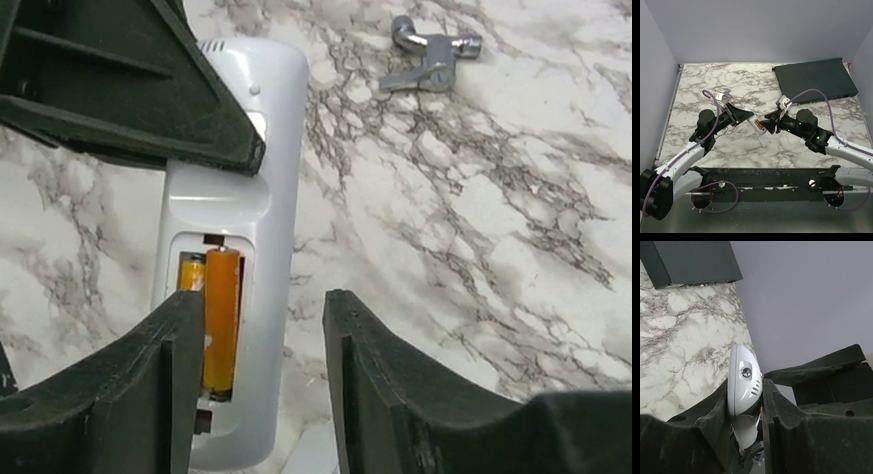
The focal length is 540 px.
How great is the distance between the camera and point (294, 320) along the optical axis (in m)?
0.382

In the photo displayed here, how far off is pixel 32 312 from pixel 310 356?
0.217 m

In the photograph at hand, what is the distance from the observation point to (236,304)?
165 mm

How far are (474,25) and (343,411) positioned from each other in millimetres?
500

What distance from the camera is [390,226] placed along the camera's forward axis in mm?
416

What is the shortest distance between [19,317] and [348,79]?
1.130ft

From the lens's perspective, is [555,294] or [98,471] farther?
[555,294]

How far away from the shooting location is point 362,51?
0.520 meters

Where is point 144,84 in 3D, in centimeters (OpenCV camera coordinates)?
(-5.3, -4.7, 16.3)

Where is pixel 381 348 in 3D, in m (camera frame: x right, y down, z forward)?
(0.012, 0.020, 0.099)

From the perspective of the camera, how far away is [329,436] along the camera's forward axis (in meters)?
0.340

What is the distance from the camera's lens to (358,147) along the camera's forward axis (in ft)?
1.502

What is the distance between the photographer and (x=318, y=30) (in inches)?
21.30

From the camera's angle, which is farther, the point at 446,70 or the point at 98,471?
the point at 446,70

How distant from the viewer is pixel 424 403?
7.3 cm

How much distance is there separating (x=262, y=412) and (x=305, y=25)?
46.5 cm

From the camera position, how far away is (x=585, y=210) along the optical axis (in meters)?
0.410

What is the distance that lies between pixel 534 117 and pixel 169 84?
37.8 centimetres

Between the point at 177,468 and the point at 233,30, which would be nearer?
the point at 177,468

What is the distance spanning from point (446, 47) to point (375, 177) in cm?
14.0

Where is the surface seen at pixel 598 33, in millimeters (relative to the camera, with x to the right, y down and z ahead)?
(259, -187, 506)

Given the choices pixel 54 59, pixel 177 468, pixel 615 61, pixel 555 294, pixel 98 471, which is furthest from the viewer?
pixel 615 61

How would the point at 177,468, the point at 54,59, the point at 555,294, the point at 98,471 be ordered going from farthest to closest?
the point at 555,294 > the point at 54,59 > the point at 177,468 > the point at 98,471
